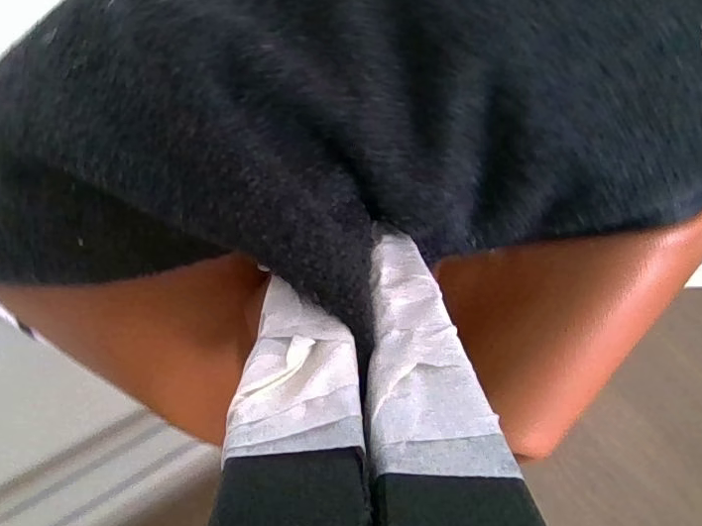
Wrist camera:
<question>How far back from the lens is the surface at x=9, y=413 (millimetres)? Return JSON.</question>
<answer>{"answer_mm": 721}</answer>
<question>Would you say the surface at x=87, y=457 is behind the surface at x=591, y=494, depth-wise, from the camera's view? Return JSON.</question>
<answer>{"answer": false}</answer>
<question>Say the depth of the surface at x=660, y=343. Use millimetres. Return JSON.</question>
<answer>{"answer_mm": 1271}</answer>
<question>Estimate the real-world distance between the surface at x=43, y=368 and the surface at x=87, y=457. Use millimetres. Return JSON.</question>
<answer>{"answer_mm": 125}</answer>
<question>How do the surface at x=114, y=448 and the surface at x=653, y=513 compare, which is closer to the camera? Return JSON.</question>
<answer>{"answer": "surface at x=114, y=448"}</answer>
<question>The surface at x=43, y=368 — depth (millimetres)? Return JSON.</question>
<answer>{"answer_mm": 762}</answer>
